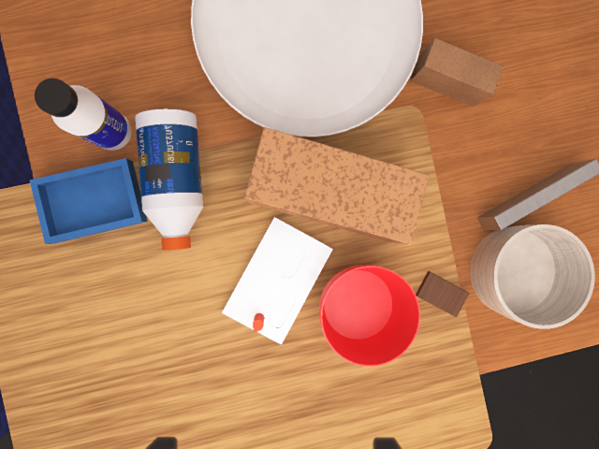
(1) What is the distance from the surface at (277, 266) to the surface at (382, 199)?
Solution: 15 centimeters
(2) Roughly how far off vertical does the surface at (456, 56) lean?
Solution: 90 degrees
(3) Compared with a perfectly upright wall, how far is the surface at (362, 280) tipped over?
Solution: 90 degrees
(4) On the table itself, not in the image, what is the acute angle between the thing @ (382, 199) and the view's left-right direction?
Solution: 15 degrees
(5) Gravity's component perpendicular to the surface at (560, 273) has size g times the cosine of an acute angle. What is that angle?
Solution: 86 degrees
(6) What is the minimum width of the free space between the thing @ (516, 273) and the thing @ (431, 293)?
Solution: 1 centimeter
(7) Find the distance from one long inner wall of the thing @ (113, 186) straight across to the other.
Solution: 6 centimeters
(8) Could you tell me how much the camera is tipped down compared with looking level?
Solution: 87 degrees
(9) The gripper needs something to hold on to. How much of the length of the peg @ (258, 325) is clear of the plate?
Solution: 4 centimeters
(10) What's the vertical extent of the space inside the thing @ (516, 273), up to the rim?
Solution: 6 centimeters
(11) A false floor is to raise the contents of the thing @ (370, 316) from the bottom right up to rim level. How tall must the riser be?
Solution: 7 centimeters
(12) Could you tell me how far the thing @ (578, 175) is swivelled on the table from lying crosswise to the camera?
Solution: 29 degrees
